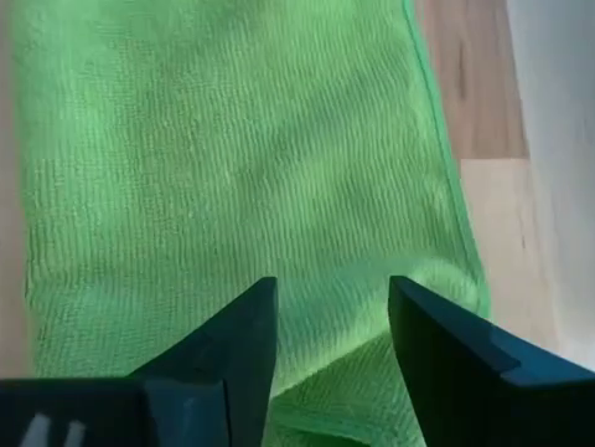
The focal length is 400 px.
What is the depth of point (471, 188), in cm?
15.2
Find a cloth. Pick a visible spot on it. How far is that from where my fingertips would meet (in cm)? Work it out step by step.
Where the fingertips would meet: pixel (339, 292), depth ≈ 10.9 cm
Cloth: pixel (232, 175), depth ≈ 14.3 cm
Ahead = object depth - fingertip depth = 14.3 - 10.9 = 3.4 cm
Right of the fingertips ≈ -3.5 cm
Down from the fingertips ≈ -3.6 cm
Total distance = √(ahead² + right² + down²) = √(3.4² + (-3.5)² + (-3.6)²) = 6.1 cm
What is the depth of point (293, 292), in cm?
13.5
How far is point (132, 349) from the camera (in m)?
0.127
